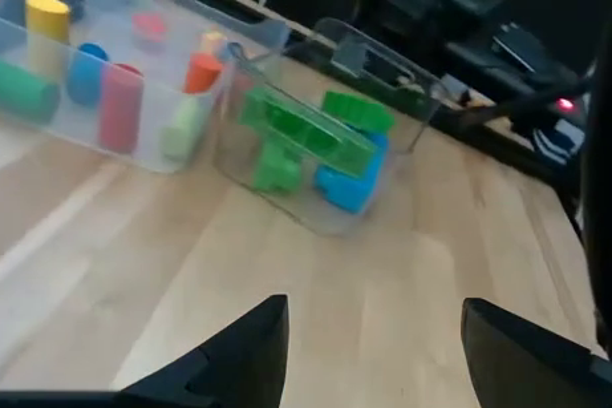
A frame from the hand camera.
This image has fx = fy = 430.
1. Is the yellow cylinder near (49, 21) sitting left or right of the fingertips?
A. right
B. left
B. left
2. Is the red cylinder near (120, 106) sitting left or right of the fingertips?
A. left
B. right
A. left
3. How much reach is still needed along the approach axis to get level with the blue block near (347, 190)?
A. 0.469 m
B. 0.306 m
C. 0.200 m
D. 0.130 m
B. 0.306 m
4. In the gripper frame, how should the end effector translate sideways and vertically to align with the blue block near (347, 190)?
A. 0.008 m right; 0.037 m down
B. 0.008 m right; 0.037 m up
A. 0.008 m right; 0.037 m down
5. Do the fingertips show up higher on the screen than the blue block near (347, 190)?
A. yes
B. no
B. no
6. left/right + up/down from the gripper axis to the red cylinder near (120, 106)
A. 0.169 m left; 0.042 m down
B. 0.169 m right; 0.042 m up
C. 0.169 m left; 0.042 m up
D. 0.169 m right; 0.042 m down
C. 0.169 m left; 0.042 m up
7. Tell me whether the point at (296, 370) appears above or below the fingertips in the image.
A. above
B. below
B. below
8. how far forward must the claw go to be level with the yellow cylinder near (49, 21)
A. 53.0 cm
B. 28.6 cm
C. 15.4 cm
B. 28.6 cm
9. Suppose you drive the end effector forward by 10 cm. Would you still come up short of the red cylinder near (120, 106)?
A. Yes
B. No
A. Yes
